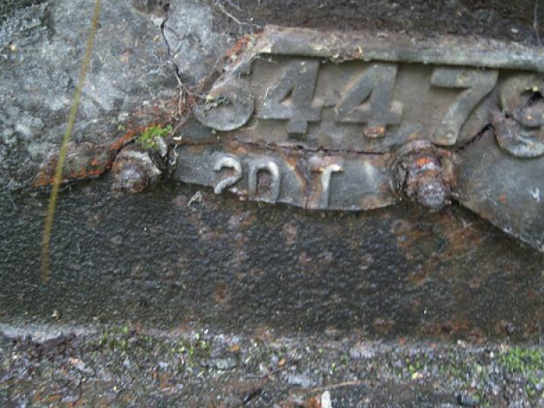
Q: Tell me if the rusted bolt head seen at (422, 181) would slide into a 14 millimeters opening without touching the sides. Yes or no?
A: No.
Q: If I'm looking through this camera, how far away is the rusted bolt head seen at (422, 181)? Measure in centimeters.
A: 42.4 centimeters.
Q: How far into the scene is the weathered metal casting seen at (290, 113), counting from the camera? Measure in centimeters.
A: 42.0 centimeters.
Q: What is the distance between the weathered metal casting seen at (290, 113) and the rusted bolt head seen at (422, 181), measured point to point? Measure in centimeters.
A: 6.5 centimeters.
